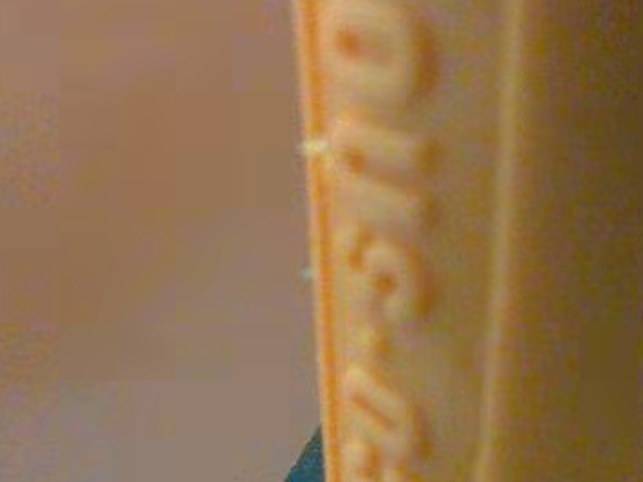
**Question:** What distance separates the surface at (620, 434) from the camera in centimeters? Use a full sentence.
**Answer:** The z-distance from the camera to the surface at (620, 434) is 4.8 cm.

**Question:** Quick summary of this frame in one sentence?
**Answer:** A blurry close-up of an orange-tan surface with raised lettering running vertically, next to a plain brownish-pink area.

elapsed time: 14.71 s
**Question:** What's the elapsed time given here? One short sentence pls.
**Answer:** The elapsed time is 14.71 s.

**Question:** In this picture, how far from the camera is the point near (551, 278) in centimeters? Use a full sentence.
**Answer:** The camera is separated from the point near (551, 278) by 4.6 cm.

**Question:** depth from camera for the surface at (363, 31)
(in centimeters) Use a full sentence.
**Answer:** The z-distance from the camera to the surface at (363, 31) is 5.2 cm.

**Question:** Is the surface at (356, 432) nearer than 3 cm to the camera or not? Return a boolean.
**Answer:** False

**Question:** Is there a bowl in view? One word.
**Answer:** No

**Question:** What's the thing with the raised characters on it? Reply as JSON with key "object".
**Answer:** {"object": "orange-tan molded piece, exact type unclear"}

